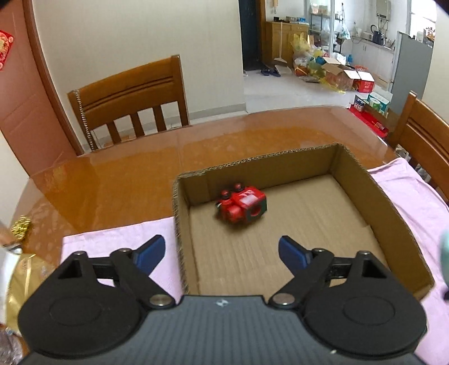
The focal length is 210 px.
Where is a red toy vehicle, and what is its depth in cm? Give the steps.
Position in the image: (244, 204)
Edge pixels: (220, 214), (262, 192)
Span in pixels = sqrt((262 - 220)^2 + (214 - 192)^2) = 47 px
Actual span: about 6.2 cm
Distance from the camera = focal length * actual span / span in pixels = 210 * 6.2 / 47 = 27.7 cm
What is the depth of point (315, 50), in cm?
269.6
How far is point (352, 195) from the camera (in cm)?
27.0
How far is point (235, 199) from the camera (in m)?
0.261
